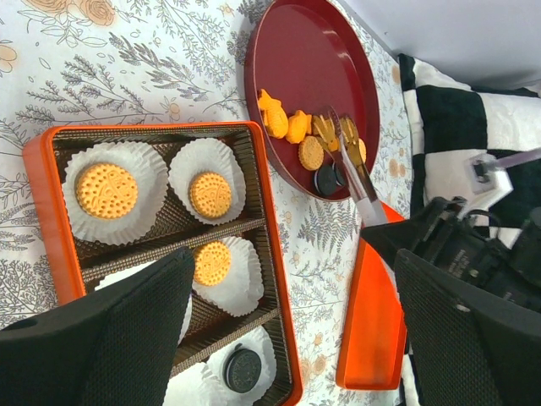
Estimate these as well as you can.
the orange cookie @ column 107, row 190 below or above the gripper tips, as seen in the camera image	above
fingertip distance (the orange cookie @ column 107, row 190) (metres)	0.223
